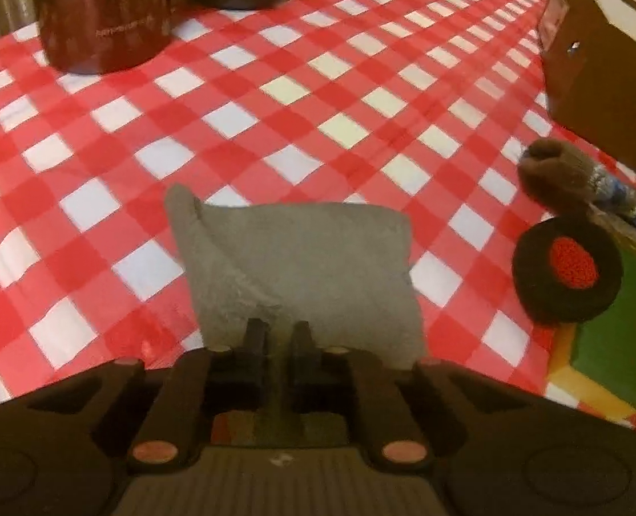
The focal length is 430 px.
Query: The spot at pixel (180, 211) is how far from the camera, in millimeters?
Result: approximately 214 mm
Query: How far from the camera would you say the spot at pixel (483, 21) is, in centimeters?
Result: approximately 43.1 cm
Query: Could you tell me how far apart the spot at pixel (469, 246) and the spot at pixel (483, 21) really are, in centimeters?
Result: approximately 34.7 cm
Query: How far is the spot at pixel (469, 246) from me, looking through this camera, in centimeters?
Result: approximately 25.3 cm
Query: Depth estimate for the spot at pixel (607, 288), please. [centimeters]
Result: approximately 20.3 cm
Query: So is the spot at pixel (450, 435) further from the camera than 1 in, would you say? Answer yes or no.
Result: yes
